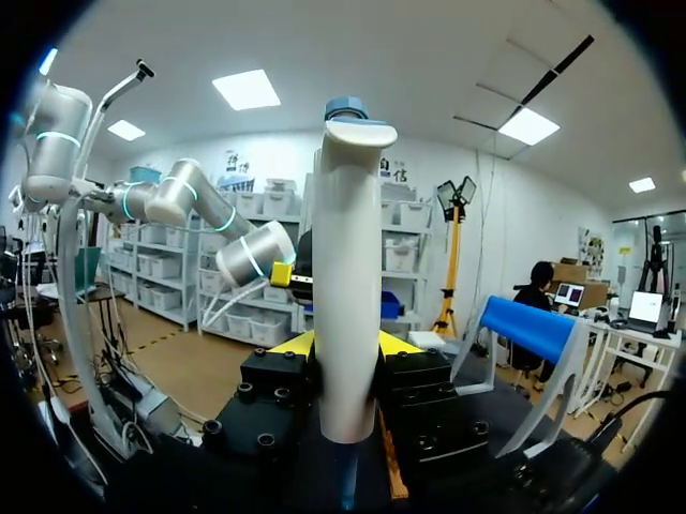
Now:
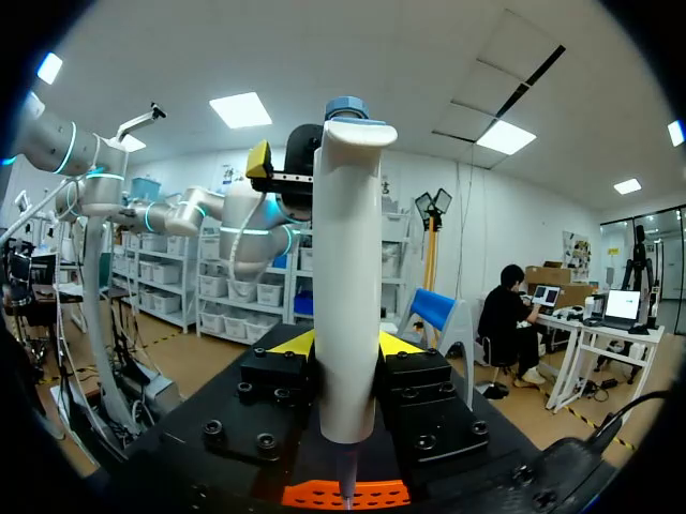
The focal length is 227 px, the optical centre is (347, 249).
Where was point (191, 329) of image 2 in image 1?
[192, 327]
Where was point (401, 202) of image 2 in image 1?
[419, 191]
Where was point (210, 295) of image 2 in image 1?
[212, 290]
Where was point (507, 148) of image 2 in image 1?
[529, 138]
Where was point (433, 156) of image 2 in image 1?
[452, 144]
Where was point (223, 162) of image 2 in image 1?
[227, 147]
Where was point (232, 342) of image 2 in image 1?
[236, 341]
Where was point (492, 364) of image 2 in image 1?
[514, 366]
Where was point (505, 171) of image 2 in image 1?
[524, 163]
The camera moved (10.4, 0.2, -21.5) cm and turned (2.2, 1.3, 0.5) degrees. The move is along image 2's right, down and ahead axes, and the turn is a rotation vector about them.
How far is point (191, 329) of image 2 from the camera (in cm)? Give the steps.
Match in image 1: (192, 327)
Lens distortion: too large to triangulate
Depth ≈ 231.1 cm
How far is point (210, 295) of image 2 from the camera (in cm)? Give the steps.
Match in image 1: (212, 290)
Lens distortion: too large to triangulate
Depth ≈ 220.9 cm
